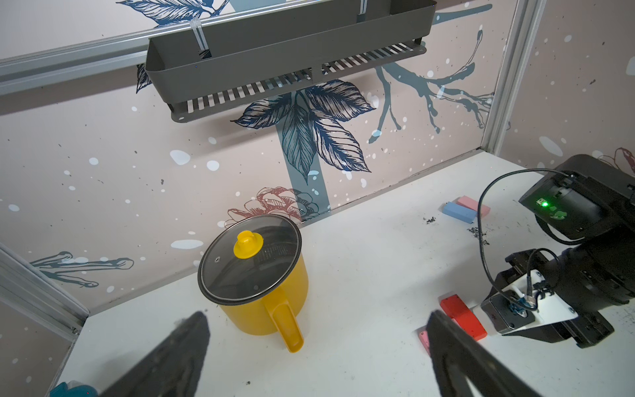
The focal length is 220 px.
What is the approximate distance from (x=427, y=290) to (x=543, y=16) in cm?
66.1

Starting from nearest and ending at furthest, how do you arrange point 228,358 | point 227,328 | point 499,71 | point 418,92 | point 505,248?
point 228,358 → point 227,328 → point 505,248 → point 418,92 → point 499,71

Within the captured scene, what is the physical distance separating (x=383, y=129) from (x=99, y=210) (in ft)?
2.133

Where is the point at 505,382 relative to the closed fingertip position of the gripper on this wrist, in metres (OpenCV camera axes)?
(0.051, -0.003, -0.035)

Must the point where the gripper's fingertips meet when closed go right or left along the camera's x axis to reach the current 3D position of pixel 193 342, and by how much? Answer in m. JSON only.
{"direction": "left", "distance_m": 0.046}

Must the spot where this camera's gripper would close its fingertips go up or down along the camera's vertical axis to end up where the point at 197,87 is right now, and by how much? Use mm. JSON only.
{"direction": "up", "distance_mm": 170}

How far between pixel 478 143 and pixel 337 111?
20.79 inches

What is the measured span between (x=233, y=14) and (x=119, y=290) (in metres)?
0.606

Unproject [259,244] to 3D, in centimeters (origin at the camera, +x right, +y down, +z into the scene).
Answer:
(-9.2, 7.6, 36.0)

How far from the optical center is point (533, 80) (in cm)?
58.2

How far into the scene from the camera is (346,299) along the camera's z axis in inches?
16.12

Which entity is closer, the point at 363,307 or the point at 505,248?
the point at 363,307

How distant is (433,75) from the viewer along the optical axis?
0.565 m

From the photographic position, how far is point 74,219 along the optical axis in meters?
0.425

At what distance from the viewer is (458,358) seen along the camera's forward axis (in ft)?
0.247

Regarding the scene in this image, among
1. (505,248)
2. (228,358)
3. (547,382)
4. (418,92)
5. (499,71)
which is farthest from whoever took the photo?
(499,71)

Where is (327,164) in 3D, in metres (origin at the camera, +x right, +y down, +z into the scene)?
(0.029, -0.071, 0.576)

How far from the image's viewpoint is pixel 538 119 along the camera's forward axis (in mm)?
596

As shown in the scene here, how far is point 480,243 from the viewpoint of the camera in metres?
0.422

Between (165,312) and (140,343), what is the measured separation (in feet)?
0.189

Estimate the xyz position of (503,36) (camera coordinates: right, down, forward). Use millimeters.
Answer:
(485, -380, 575)

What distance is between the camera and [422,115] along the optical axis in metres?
0.611

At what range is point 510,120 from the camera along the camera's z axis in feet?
2.194

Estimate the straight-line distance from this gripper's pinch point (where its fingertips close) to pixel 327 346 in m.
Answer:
0.317

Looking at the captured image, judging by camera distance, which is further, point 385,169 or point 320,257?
point 385,169

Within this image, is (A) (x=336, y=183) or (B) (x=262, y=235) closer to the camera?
(B) (x=262, y=235)

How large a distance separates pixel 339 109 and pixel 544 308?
1.499 feet
